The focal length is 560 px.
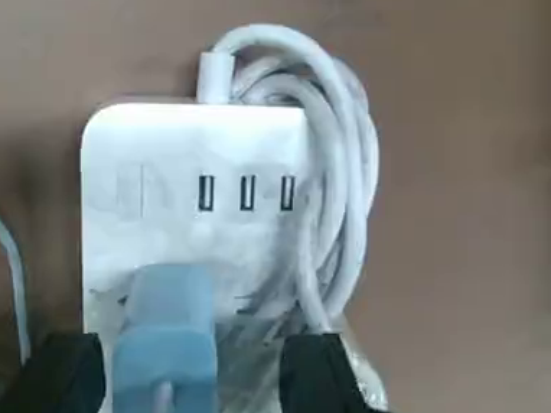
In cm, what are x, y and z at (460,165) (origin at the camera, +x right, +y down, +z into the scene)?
(9.0, -2.0, 27.9)

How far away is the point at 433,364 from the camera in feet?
1.008

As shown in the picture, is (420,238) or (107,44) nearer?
(107,44)

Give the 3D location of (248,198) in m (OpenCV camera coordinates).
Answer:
(-0.009, -0.003, 0.186)

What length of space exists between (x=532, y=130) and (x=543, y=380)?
157 mm

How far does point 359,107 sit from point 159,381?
0.105 meters

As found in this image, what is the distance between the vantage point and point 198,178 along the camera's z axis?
7.13 inches

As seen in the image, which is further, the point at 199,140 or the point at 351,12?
the point at 351,12

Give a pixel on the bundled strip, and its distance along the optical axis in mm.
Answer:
(199,202), 183 mm

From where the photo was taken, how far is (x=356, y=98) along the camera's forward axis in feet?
0.619

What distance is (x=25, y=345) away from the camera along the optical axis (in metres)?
0.200

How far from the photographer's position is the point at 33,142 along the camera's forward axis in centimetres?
18.7

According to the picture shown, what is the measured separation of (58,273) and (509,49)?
0.230m

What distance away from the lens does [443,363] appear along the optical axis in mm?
311

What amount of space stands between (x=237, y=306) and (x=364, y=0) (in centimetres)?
13.6

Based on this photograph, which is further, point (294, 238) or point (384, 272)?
point (384, 272)

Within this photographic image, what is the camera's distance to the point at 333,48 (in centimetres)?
23.1

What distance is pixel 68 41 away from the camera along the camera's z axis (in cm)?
18.3
